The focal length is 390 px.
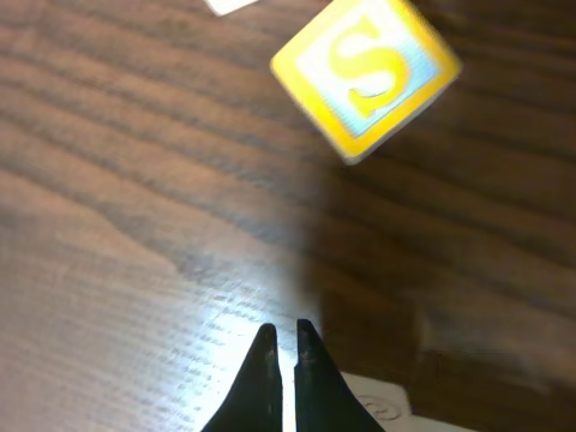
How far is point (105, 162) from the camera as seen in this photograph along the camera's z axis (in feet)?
0.426

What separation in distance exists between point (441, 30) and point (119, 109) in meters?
0.102

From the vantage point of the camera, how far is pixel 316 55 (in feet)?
0.284

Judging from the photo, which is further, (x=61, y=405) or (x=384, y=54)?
(x=61, y=405)

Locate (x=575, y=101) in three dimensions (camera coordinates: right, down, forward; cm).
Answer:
(7.7, -3.1, 10.6)

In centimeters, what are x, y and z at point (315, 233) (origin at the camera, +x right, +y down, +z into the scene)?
(0.8, 0.5, 12.0)

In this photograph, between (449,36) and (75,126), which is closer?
(449,36)

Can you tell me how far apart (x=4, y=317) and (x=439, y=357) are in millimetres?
153

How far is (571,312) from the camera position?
10.9 cm

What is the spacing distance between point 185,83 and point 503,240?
107 mm

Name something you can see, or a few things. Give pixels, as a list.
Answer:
- white cube [377, 406]

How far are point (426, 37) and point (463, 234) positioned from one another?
0.185 ft

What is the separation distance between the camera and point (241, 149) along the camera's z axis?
0.122m

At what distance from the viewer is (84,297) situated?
0.134 m

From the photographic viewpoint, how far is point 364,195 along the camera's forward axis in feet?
0.382

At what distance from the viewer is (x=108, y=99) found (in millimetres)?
128

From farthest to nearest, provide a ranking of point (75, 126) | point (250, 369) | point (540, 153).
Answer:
point (75, 126)
point (540, 153)
point (250, 369)

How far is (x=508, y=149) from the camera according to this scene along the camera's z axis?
0.109 m
